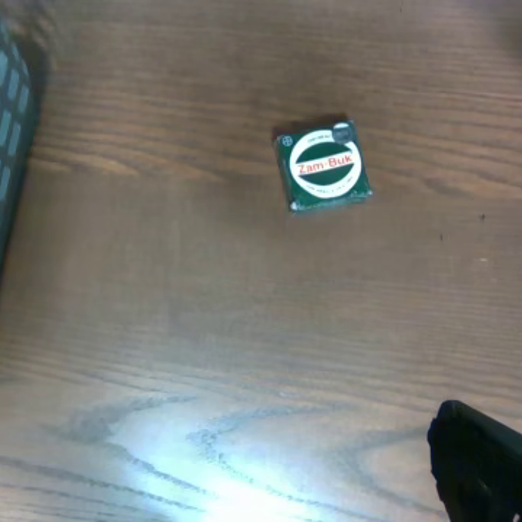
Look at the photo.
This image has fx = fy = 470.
- Tell me how far into the scene the green tin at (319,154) sits, measured from the camera. (Unit: inches) Reply in plain English.
- It's about 14.8 inches away.
- Does the green tin appear on the right-hand side relative to the gripper? (Y/N)
- Y
